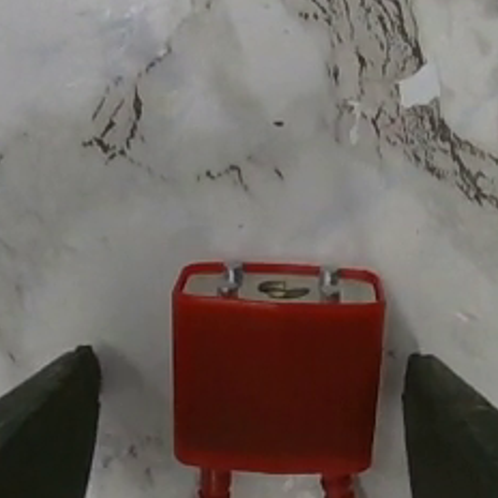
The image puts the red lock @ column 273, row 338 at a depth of 0.14 meters.
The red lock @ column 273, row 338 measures 0.03 meters across.
